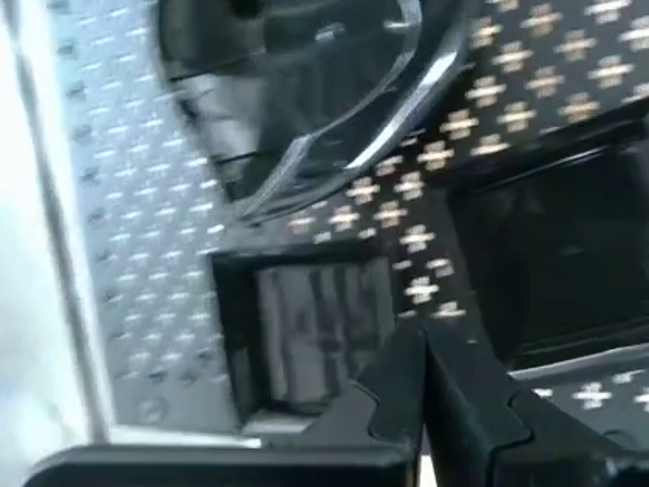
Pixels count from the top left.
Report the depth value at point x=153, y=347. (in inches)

8.0in.

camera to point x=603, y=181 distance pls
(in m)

0.126m.

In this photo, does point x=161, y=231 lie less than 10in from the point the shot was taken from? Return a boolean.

True

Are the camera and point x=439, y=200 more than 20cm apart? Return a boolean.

False

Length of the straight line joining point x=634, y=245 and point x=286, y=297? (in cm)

10.8cm.

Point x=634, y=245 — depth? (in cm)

12.4cm.

